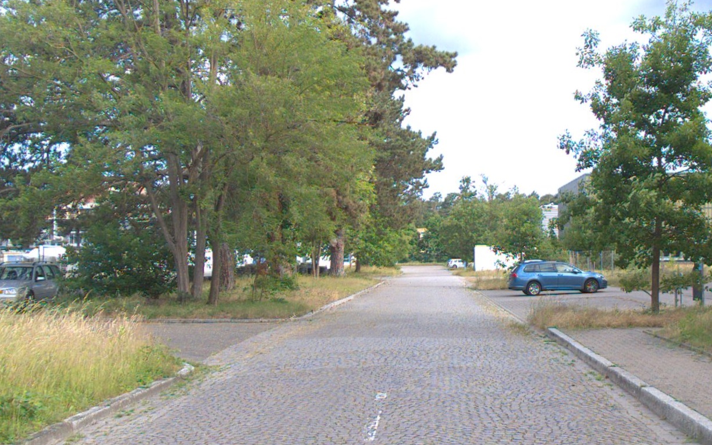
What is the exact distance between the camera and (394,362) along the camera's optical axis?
14419mm

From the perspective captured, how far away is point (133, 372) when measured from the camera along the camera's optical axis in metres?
12.5

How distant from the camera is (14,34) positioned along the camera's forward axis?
77.6ft

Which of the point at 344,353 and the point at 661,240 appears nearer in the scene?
the point at 344,353

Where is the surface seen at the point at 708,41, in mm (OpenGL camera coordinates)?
(8034, 3925, -21231)

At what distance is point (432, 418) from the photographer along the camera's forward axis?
914 cm

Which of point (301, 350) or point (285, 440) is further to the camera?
point (301, 350)

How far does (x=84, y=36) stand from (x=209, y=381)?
16773 mm

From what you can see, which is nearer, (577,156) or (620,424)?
(620,424)

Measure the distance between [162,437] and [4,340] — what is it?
9.62ft

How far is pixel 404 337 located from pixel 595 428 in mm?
10170

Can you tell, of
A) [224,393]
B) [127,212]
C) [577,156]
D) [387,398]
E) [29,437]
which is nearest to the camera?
[29,437]

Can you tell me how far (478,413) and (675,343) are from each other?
7350mm

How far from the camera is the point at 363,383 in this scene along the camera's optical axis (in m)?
11.8

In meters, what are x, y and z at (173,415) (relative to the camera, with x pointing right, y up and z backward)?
(-1.92, -1.95, -10.08)

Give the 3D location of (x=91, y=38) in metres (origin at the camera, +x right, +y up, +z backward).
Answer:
(-6.92, 4.59, -25.58)

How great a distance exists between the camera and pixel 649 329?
17949 mm

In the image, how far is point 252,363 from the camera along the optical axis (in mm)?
14942

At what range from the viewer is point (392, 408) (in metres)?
9.80

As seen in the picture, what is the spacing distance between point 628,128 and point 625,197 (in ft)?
5.14

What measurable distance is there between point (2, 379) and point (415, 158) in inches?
1964

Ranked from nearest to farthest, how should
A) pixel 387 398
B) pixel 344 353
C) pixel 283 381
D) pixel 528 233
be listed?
pixel 387 398
pixel 283 381
pixel 344 353
pixel 528 233

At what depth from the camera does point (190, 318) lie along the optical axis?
83.4 ft
